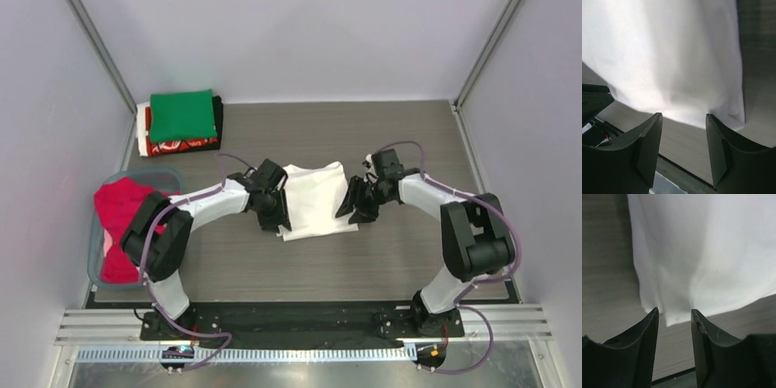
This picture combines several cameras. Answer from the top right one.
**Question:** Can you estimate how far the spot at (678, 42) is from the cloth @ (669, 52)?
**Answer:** ~1.2 centimetres

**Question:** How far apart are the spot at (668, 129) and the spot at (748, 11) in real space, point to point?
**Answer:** ~21.0 centimetres

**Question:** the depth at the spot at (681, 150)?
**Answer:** ~28.7 centimetres

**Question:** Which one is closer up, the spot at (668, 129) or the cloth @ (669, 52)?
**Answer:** the cloth @ (669, 52)

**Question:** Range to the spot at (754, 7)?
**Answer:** ~9.5 centimetres

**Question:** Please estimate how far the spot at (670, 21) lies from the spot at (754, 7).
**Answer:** ~5.3 centimetres

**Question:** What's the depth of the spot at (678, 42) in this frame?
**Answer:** ~11.1 centimetres

